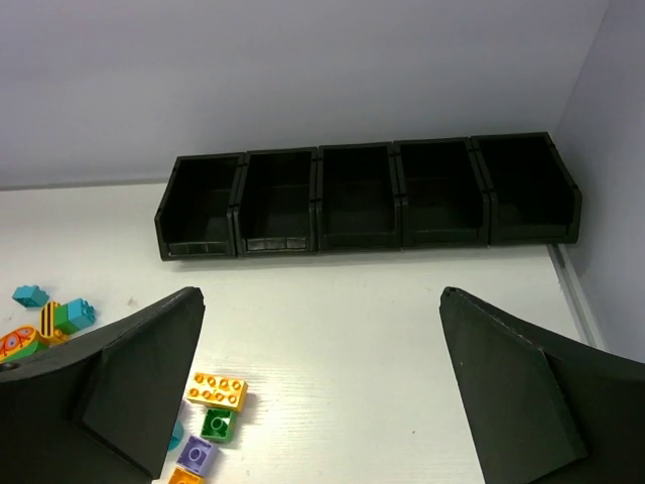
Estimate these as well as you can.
(1) The small orange lego near (209, 390) lands on which side, right or left, if the image is flipped top-to-bottom?
Solution: Left
(2) Coming at the small orange lego near (209, 390) from the side opposite the gripper: is that from the left or right in the image?
Solution: Left
(3) To bring the green lego near (220, 420) within the gripper's grasp, should the gripper travel toward the camera image's right side?
Solution: No
